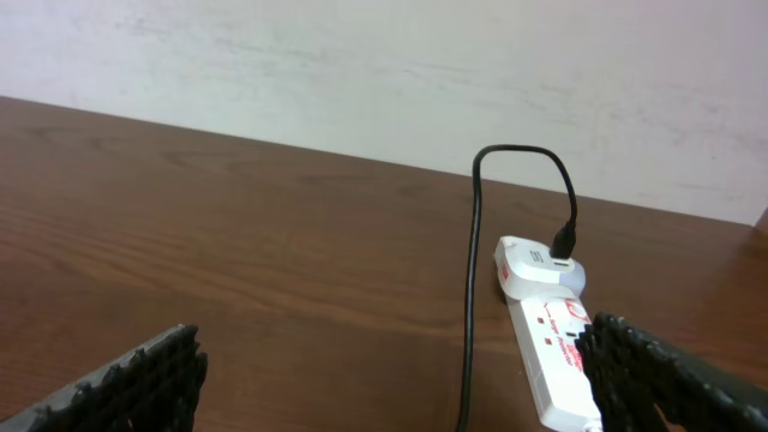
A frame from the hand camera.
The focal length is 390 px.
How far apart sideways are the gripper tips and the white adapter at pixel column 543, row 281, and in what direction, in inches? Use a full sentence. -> The arm's lateral step to align the jaws with the white adapter at pixel column 543, row 281 is 5.3 inches right.
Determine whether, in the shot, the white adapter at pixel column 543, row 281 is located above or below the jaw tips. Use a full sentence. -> In the shot, the white adapter at pixel column 543, row 281 is above the jaw tips.
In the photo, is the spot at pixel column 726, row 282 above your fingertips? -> Yes.
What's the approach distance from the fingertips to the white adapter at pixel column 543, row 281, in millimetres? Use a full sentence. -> Projected onto the approach axis, the distance from the fingertips to the white adapter at pixel column 543, row 281 comes to 204 millimetres.
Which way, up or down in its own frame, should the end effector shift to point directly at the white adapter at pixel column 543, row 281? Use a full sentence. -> To aim directly at the white adapter at pixel column 543, row 281, the end effector must shift, in its own frame, down.
